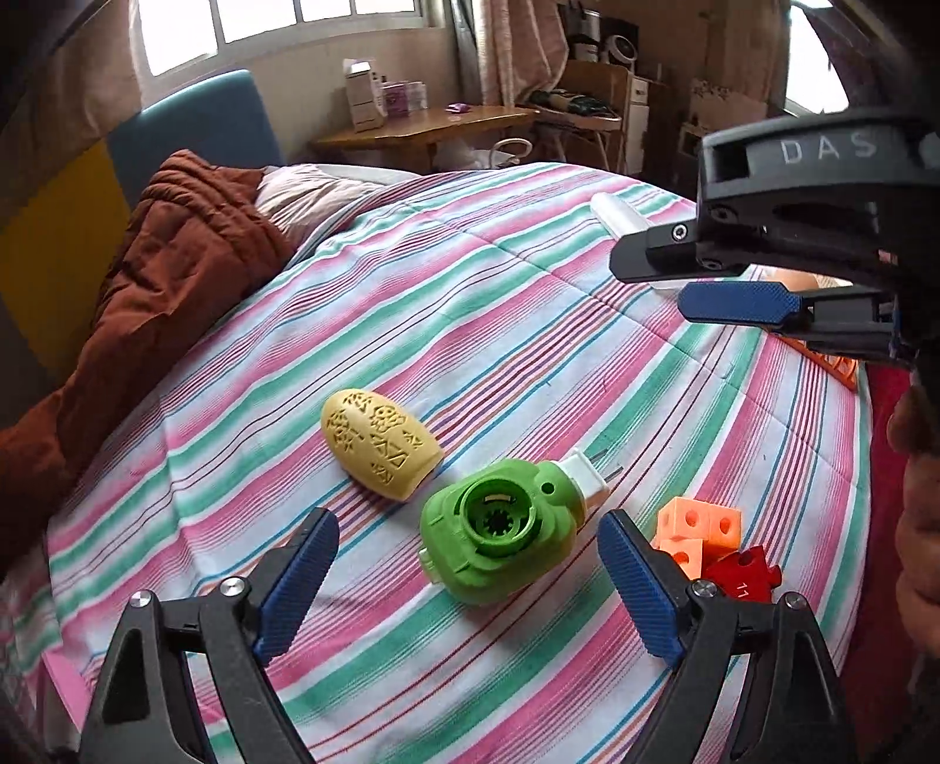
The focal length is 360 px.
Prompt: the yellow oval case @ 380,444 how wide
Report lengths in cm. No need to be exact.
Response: It's about 4 centimetres across.

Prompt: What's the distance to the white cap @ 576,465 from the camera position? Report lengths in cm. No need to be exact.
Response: Around 15 centimetres.

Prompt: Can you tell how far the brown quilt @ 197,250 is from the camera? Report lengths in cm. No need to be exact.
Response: Looks like 26 centimetres.

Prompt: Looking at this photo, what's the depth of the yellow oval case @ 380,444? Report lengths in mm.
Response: About 167 millimetres from the camera.

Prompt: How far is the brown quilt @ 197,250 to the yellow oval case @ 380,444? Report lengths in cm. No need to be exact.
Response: Approximately 31 centimetres.

